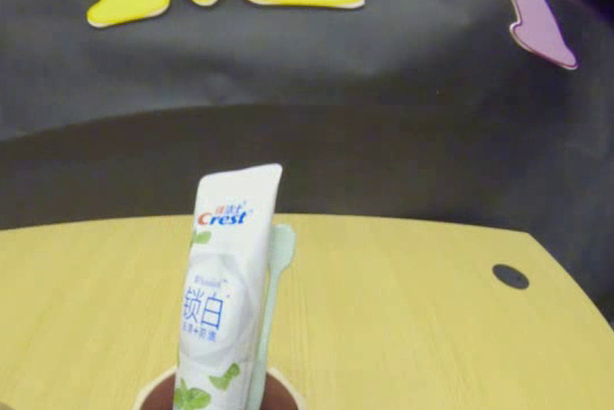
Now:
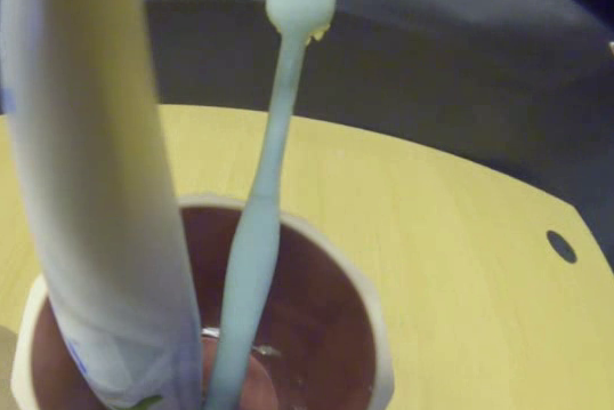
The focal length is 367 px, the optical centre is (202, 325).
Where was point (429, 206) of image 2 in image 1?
[357, 270]
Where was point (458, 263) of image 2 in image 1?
[385, 313]
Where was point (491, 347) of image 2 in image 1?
[426, 379]
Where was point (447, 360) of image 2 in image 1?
[377, 397]
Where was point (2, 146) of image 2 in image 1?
[5, 260]
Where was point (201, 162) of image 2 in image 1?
[161, 272]
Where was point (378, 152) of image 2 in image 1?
[311, 233]
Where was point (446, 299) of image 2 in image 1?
[373, 346]
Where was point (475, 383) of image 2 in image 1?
out of view
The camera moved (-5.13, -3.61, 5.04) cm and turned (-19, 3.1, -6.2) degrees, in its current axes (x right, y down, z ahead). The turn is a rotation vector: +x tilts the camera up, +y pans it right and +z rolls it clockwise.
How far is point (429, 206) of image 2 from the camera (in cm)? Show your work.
Same point in image 1: (357, 270)
Lens distortion: too large to triangulate
Estimated depth ≈ 26.4 cm
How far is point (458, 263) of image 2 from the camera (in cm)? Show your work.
Same point in image 1: (385, 313)
Lens distortion: too large to triangulate
Estimated depth ≈ 23.5 cm
